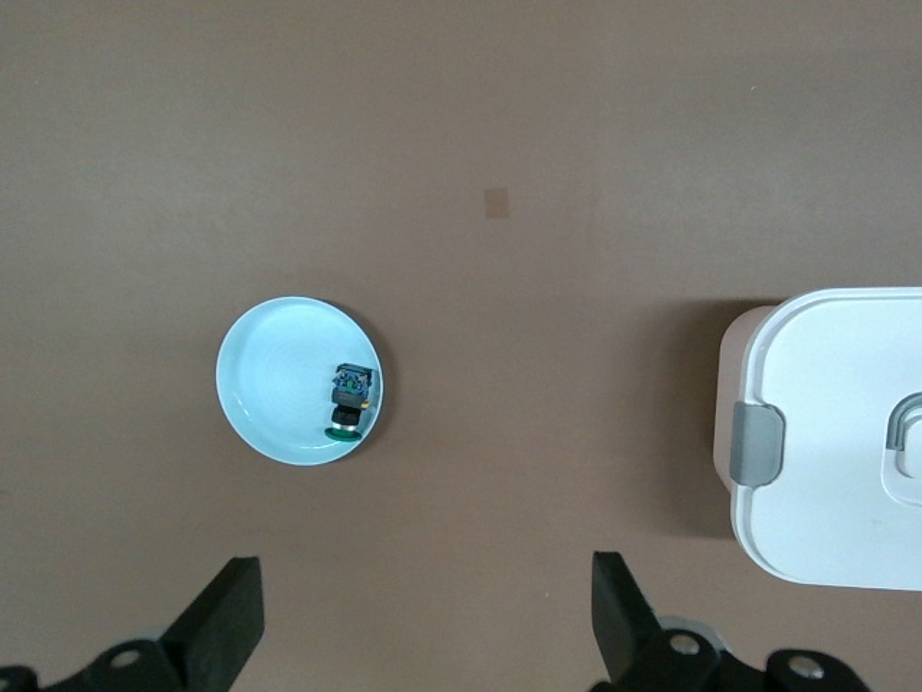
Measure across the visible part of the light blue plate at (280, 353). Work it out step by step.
Physical size: about 18.1 cm
Edges: (243, 437), (356, 324)
Size in pixels = sqrt((356 - 243)^2 + (437 - 324)^2) = 160 px
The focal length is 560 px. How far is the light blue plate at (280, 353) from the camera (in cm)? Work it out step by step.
Depth = focal length * physical size / size in pixels = 560 * 18.1 / 160 = 63.4 cm
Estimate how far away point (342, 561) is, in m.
0.644
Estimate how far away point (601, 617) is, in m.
0.138
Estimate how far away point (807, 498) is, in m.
0.423
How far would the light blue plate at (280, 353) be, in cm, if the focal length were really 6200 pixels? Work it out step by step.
Depth = focal length * physical size / size in pixels = 6200 * 18.1 / 160 = 701.4 cm
